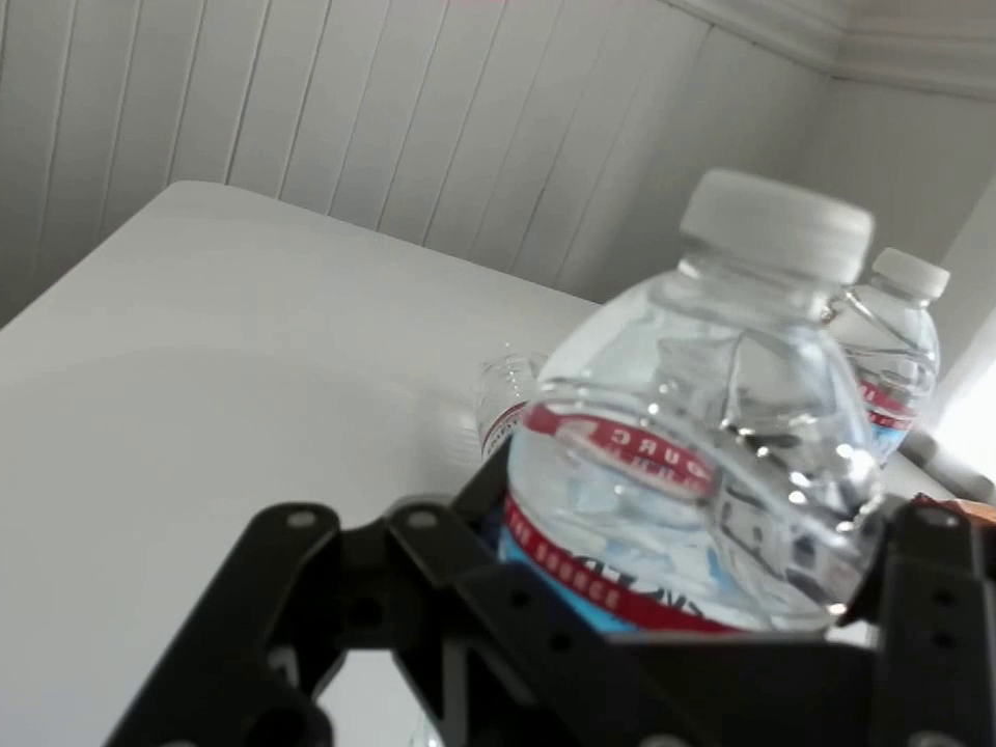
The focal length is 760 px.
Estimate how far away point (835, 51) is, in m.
1.169
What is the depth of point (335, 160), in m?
1.096
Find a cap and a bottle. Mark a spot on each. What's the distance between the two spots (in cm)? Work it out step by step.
Cap: pixel (917, 276), depth ≈ 31.3 cm
Bottle: pixel (881, 325), depth ≈ 31.5 cm
Difference across the image ≈ 2.4 cm
Depth difference = 31.5 - 31.3 = 0.2 cm
Distance = sqrt(difference across the image^2 + depth difference^2) = sqrt(2.4^2 + 0.2^2) = 2.4 cm
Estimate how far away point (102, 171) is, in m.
1.071
